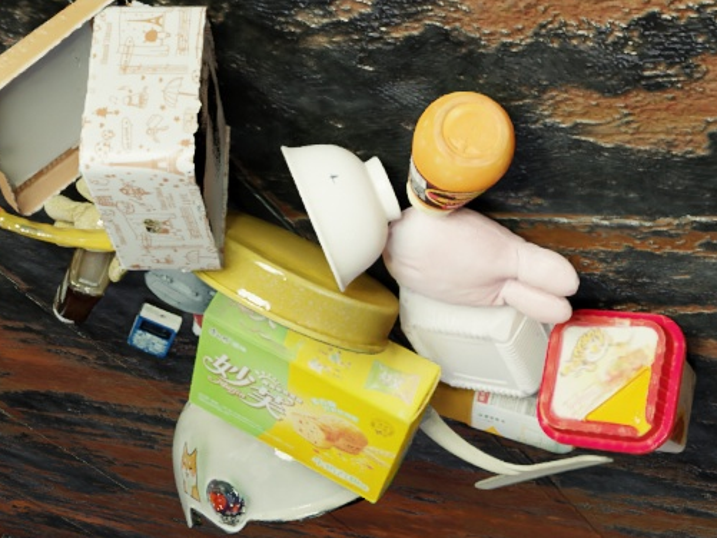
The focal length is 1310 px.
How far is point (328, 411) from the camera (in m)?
1.163
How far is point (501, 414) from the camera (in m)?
1.240
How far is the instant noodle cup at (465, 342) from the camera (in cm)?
116.1
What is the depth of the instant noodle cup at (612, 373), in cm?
111.1
